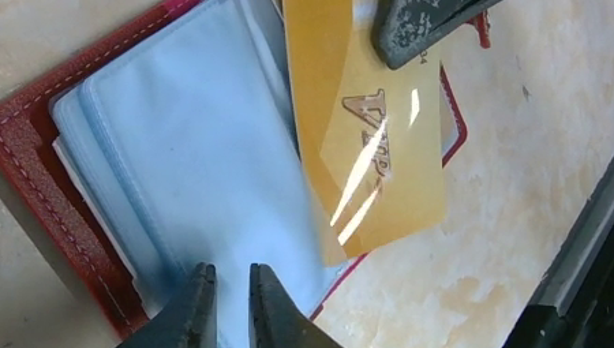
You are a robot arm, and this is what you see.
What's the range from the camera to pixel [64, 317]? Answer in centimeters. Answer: Approximately 13.1cm.
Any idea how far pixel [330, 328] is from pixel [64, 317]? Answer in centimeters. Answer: Approximately 9.4cm.
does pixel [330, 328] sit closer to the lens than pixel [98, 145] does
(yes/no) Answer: No.
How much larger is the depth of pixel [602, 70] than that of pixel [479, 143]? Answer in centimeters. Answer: Approximately 10.0cm.
